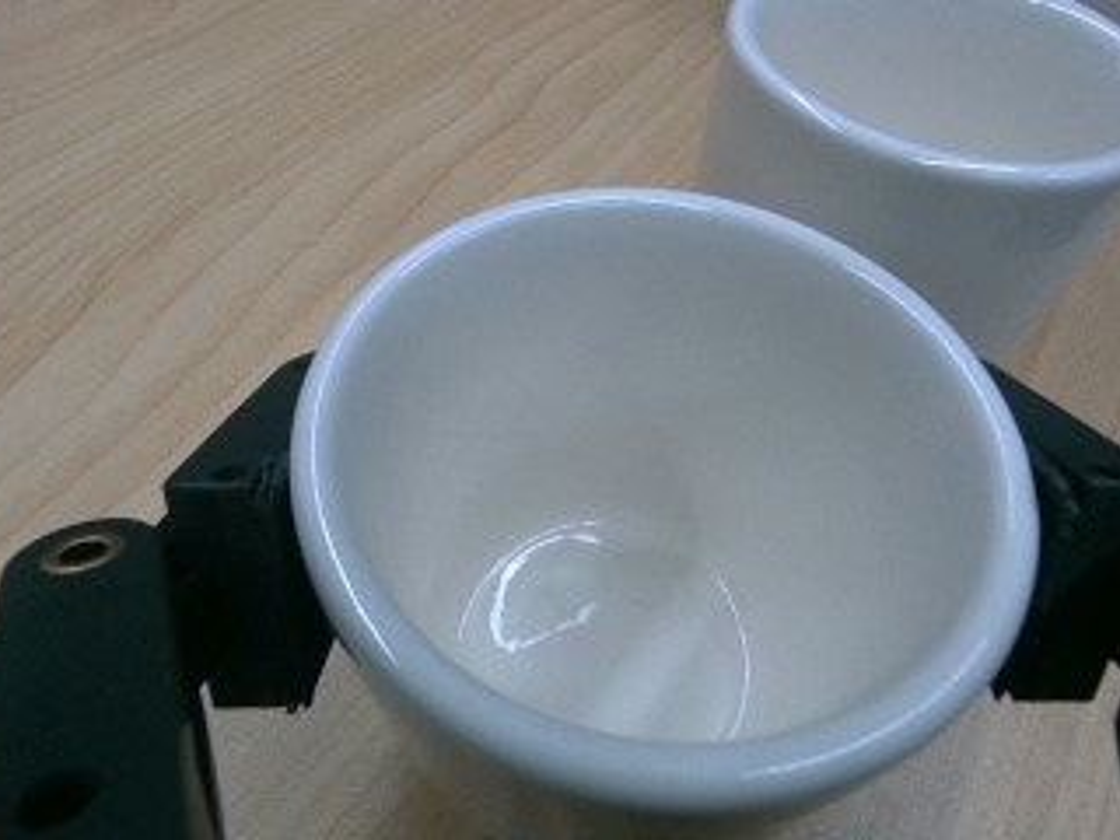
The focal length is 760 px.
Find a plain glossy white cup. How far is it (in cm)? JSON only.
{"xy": [666, 498], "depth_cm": 10.9}
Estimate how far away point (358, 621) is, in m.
0.057
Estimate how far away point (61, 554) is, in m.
0.069
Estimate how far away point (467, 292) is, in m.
0.079
